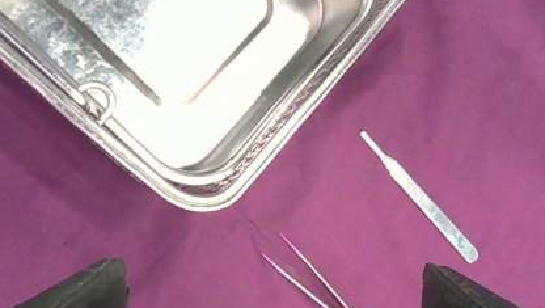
Question: Next: depth of point <478, 76> minus depth of point <185, 273>. No need to be exact. Tell me briefly.
Answer: Something like 83 mm.

Question: Is it more than 400 mm from the camera to point <201, 300>?
Answer: no

Question: Distance from point <16, 160> to point <191, 22>? No need to be exact. Tell me briefly.
Answer: I'd say 118 mm.

Question: distance camera point <191, 22>
No need to be exact. Tell me briefly.
Answer: The camera is 320 mm from point <191, 22>.

Question: How much is the distance from point <185, 273> to point <190, 161>? No need to be exact. Tell me briefly.
Answer: approx 62 mm

